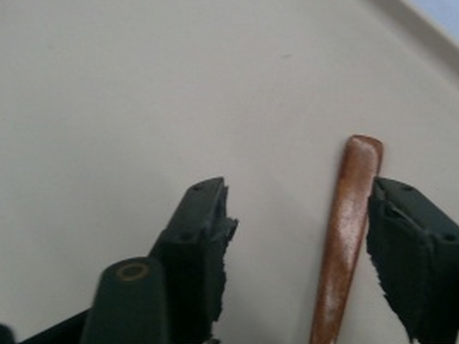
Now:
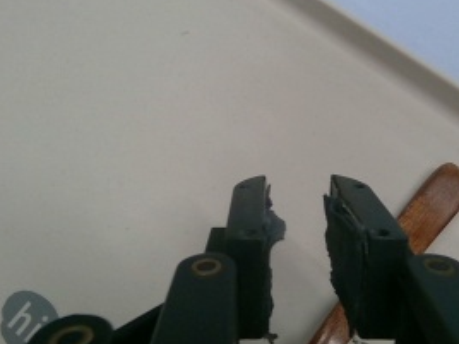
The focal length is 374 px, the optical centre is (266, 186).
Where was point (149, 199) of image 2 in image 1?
[248, 238]
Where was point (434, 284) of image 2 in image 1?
on the gripper
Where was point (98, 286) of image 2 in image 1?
hidden
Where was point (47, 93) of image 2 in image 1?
[148, 114]
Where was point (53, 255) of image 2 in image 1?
hidden
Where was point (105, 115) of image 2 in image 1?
[205, 144]
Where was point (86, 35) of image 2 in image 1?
[184, 50]
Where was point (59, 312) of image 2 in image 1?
hidden
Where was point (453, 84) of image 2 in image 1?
out of view
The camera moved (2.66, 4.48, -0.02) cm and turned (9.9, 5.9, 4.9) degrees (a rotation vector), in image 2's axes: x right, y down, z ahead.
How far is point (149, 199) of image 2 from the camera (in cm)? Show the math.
In image 1: (248, 238)
Lens distortion: small
Without the rotation = (248, 238) rotated by (-9.9, -5.9, -4.9) degrees = (215, 310)
Disparity in y = 310 - 199 = 111 px
Pixels from centre = 310 - 186 = 124 px
Depth = (focal length * move down - pixels from centre * move ahead) / disparity = (374 * 4.48 - 124 * (-0.02)) / 111 = (1675.52 - (-2.48)) / 111 = 1678 / 111 = 15.1 cm
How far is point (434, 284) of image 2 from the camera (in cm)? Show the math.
In image 1: it moves with the camera, so can't triangulate
Depth by eye ≈ 6.6 cm
